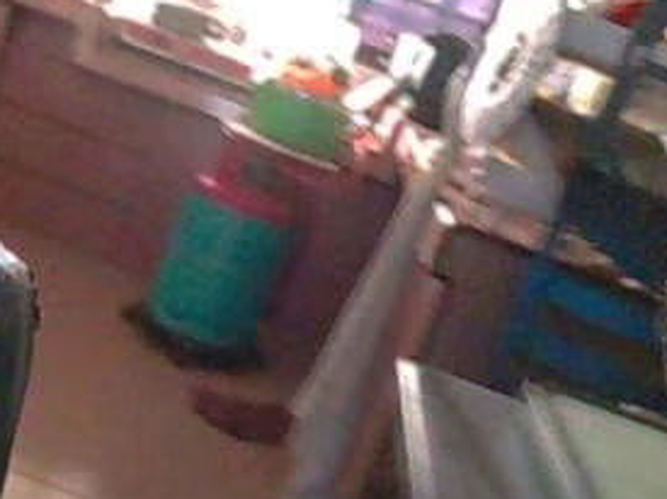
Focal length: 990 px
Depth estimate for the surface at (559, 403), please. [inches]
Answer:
22.7
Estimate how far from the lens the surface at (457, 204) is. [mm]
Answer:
1401
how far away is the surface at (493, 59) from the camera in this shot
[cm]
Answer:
144.1
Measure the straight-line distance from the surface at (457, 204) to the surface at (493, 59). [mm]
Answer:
221
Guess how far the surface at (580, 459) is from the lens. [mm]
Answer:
498
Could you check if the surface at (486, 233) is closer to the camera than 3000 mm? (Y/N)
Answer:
Y
